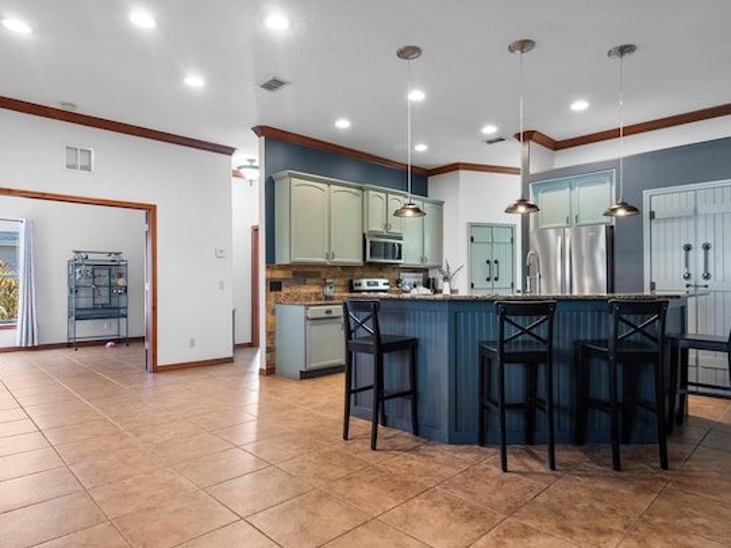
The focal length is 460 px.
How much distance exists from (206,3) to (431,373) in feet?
9.91

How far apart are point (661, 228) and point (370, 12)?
390 cm

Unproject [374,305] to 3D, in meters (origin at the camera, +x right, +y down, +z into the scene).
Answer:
(0.07, 0.22, 3.19)

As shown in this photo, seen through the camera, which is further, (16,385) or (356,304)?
(16,385)

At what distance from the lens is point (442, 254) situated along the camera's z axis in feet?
25.0

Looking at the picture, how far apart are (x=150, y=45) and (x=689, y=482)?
482 centimetres

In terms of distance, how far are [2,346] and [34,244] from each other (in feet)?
5.75

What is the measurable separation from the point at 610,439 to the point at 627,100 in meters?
3.56

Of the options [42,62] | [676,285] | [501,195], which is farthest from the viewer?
[501,195]

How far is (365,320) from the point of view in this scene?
353 centimetres

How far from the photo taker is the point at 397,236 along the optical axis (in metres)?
6.94

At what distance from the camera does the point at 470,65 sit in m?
4.03

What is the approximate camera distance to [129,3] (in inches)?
124

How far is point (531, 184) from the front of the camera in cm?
585

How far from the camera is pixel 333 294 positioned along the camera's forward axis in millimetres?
6421

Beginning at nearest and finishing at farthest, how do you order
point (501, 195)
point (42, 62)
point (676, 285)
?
point (42, 62), point (676, 285), point (501, 195)

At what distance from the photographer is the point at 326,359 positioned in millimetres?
5572

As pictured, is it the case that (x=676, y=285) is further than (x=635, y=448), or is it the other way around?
(x=676, y=285)

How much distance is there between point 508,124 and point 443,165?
204cm

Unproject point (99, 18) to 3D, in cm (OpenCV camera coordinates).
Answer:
(-190, -183, 333)

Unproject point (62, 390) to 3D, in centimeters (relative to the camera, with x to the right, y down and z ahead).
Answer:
(-322, 125, 491)

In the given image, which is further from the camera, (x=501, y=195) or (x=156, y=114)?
(x=501, y=195)

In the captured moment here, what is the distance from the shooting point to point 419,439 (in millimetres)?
3304
